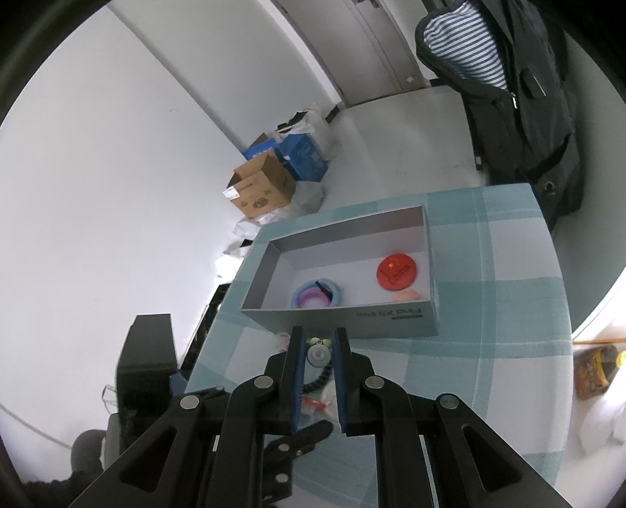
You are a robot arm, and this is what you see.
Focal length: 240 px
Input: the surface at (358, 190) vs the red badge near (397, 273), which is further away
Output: I'd go with the surface at (358, 190).
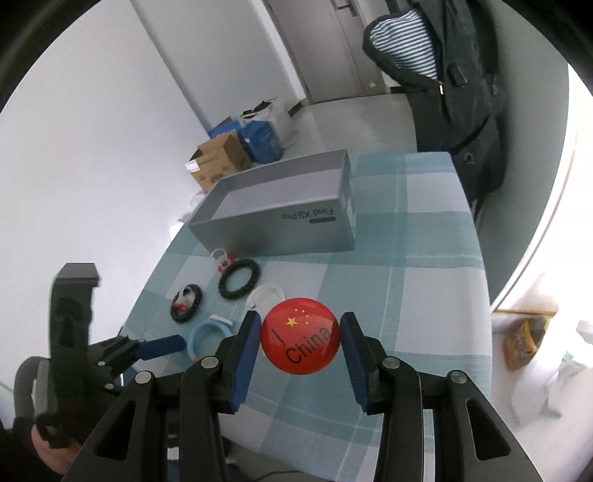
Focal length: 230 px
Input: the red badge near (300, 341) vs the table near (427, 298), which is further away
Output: I'd go with the table.
